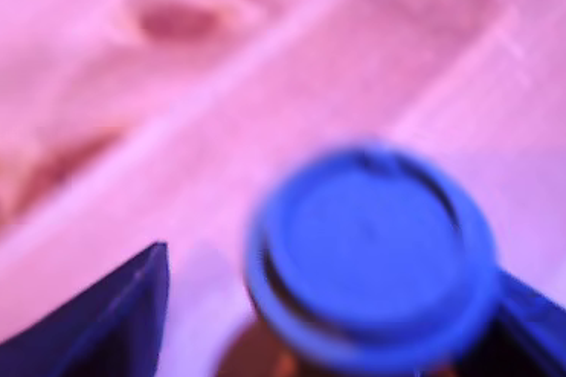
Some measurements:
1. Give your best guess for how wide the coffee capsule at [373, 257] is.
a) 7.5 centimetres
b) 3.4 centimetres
b) 3.4 centimetres
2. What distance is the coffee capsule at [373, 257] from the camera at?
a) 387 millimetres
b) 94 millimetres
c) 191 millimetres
b) 94 millimetres
